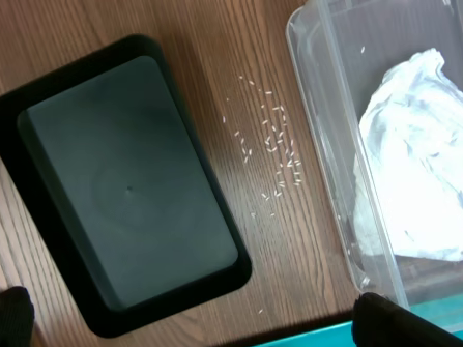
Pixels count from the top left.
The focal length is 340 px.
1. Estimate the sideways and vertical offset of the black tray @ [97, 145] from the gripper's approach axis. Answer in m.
Go 0.11 meters left and 0.05 meters down.
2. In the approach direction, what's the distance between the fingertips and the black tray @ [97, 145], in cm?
Estimated 28 centimeters.
